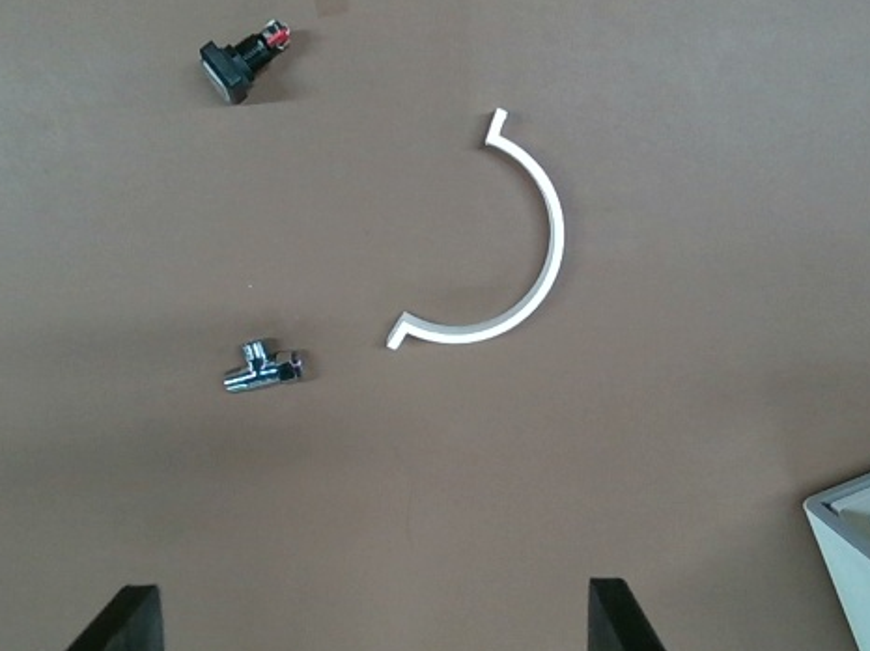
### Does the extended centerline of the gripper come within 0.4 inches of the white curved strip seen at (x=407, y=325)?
no

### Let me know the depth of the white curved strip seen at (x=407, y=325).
~21.7 inches

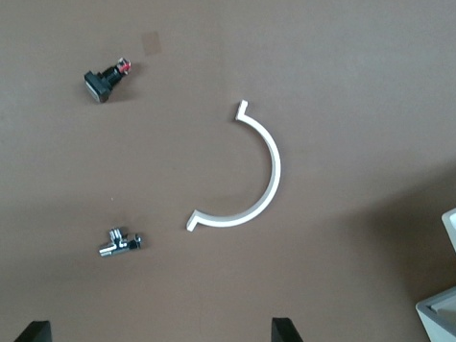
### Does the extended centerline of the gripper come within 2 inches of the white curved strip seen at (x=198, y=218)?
yes

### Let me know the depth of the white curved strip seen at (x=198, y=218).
~20.6 inches

